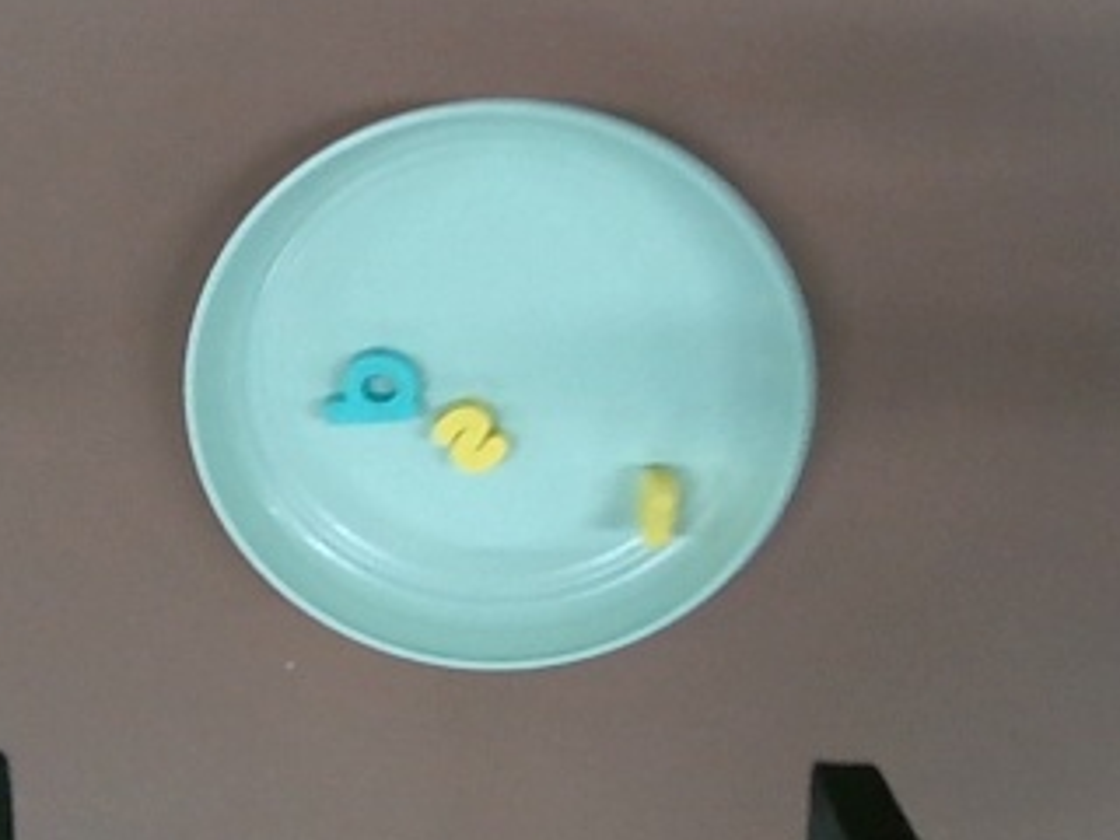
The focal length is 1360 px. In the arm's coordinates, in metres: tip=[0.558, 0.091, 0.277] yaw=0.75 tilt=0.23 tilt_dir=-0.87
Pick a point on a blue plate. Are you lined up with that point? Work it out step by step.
Blue plate: at (530, 260)
Spot straight below the gripper: (477, 189)
Error right in the picture ≈ 0.016 m
Error up in the picture ≈ -0.023 m
Picture right, in the arm's axes = (cos(yaw), sin(yaw)) = (cos(0.75), sin(0.75)) = (0.732, 0.682)
Picture up, in the arm's axes = (-sin(yaw), cos(yaw)) = (-0.682, 0.732)
Move = error right × picture right + error up × picture up = 0.016 × (0.732, 0.682) + (-0.023) × (-0.682, 0.732) = (0.027, -0.006) m
Target = tip + move = (0.558, 0.091) + (0.027, -0.006) = (0.585, 0.085) m
Length of the move = √(0.027² + (-0.006)²) = 0.028 m
Lined up (within 0.02 m)? 0.028 ≥ 0.02, so no
